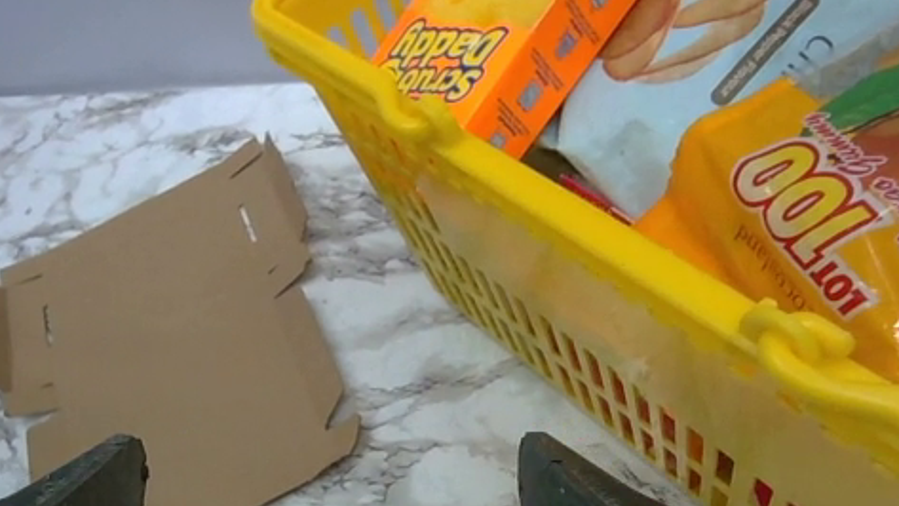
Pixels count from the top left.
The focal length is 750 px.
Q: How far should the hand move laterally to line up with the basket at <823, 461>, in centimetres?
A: right by 15.7 cm
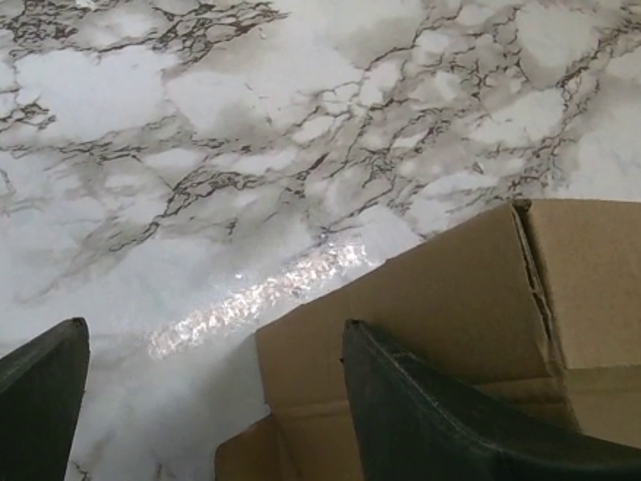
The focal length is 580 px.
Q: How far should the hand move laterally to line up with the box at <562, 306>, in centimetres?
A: right by 5.9 cm
